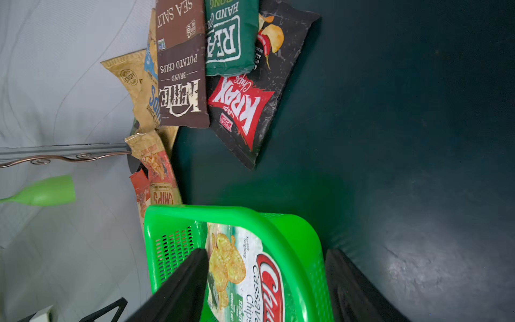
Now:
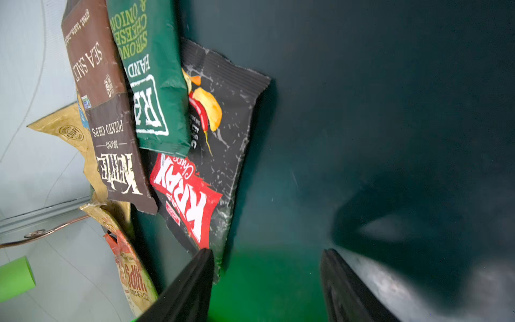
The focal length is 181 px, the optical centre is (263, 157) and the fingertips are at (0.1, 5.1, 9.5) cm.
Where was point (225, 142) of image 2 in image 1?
[282, 57]
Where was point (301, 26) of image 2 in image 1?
out of view
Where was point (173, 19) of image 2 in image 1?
out of view
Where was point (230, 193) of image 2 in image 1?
[281, 89]
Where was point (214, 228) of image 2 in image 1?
[262, 119]
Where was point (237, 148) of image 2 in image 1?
[292, 57]
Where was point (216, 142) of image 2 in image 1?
[275, 59]
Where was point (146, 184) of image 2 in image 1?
[205, 103]
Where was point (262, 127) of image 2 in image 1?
[308, 46]
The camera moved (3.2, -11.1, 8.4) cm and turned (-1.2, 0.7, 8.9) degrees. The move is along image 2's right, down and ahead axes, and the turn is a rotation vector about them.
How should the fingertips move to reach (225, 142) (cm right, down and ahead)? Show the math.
In image 1: (282, 57)
Lens distortion: small, but non-square pixels can throw off triangulation
Depth ≈ 13.6 cm
Right of the camera = (x - centre x) · depth / focal length = (225 - 263) · 13.6 / 181 = -2.9 cm
Down from the camera = (y - centre y) · depth / focal length = (142 - 157) · 13.6 / 181 = -1.1 cm
From the fingertips = (right, down, depth) - fingertips = (-2.9, -1.1, 13.6) - (0.1, 5.1, 9.5) = (-3.0, -6.2, 4.1) cm
If I closed now, would that point be between the fingertips? no
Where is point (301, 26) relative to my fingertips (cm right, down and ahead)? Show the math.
In image 1: out of view, so can't triangulate
Depth ≈ 9.2 cm
Right of the camera ≈ 1.9 cm
Down from the camera ≈ -6.2 cm
From the fingertips = (right, down, depth) - fingertips = (1.9, -6.2, 9.2) - (0.1, 5.1, 9.5) = (1.8, -11.3, -0.3) cm
If I closed now, would that point be between the fingertips? no
